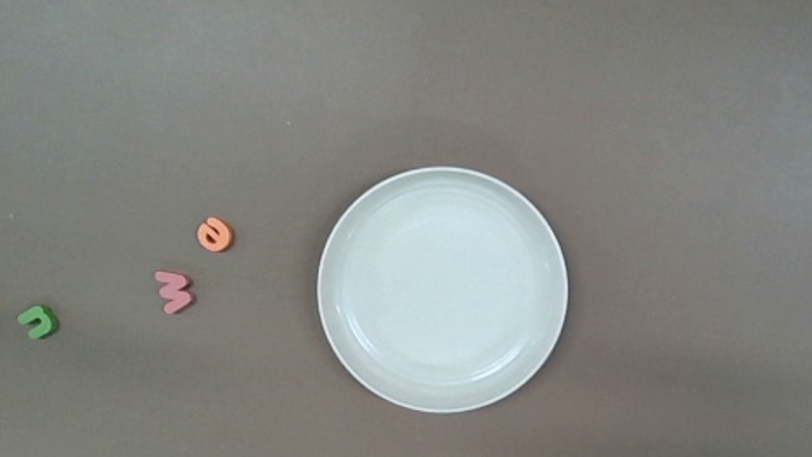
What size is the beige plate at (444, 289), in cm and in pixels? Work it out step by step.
Physical span ~ 20.0 cm
Edge pixels: (317, 289), (568, 289)
Apparent span = 568 - 317 = 251 px
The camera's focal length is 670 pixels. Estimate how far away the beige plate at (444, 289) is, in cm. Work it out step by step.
Depth = focal length * physical span / apparent span = 670 * 20.0 / 251 = 53.4 cm
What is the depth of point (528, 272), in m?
0.543
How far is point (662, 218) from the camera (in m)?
0.544
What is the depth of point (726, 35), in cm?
51.2
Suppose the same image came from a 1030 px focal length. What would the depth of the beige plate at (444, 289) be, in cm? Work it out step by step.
Depth = focal length * physical span / apparent span = 1030 * 20.0 / 251 = 82.1 cm
